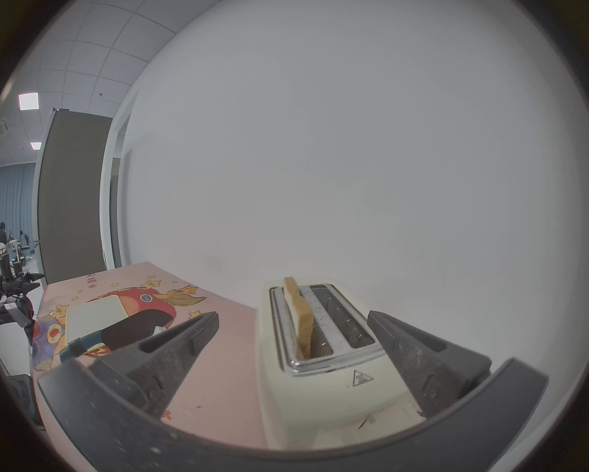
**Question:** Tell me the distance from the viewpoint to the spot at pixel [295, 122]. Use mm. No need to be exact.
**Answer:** 326 mm.

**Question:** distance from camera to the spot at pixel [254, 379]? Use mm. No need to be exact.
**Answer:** 203 mm.

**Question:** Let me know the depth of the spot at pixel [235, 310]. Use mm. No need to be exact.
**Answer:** 402 mm.

